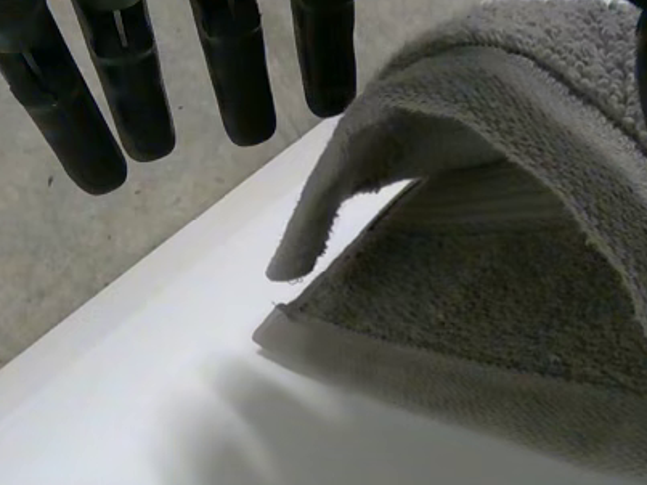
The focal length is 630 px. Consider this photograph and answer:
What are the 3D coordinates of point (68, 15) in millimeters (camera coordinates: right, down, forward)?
(-210, -186, 538)

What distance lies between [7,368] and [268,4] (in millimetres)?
404

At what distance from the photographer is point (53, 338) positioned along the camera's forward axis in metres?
0.511

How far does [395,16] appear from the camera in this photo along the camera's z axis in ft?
2.227

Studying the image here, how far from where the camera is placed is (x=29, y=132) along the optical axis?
53.2cm

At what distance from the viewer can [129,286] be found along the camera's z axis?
51.5cm

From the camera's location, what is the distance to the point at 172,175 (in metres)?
0.587

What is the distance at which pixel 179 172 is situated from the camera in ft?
1.931

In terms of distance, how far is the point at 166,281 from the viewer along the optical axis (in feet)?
1.533

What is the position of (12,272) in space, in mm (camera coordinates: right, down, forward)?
(-263, 25, 532)

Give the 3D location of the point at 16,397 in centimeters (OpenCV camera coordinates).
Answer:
(-21.2, 10.7, 42.7)

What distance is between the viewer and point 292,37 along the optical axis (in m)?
0.631

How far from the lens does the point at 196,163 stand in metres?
0.596
